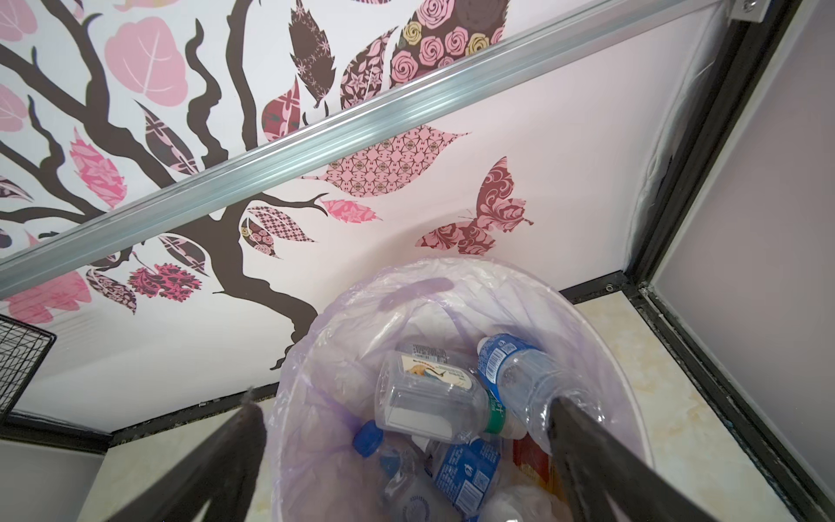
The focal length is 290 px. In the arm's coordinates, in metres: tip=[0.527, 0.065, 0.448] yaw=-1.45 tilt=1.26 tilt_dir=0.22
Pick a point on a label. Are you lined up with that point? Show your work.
Label: pixel (448, 374)
Going straight down, the gripper lands at: (487, 504)
Offset right in the image: about -0.017 m
Offset up in the image: about 0.096 m
Image right, in the arm's axes = (cos(yaw), sin(yaw)) = (cos(-1.45), sin(-1.45)) = (0.121, -0.993)
Image up, in the arm's axes = (-sin(yaw), cos(yaw)) = (0.993, 0.121)
Move = offset right * image right + offset up * image up = -0.017 * (0.121, -0.993) + 0.096 * (0.993, 0.121) = (0.093, 0.028) m
Target = tip + move = (0.527, 0.065) + (0.093, 0.028) = (0.620, 0.093) m
Length of the move = sqrt(0.093^2 + 0.028^2) = 0.097 m
Lined up (within 0.02 m)? 0.097 >= 0.02, so no
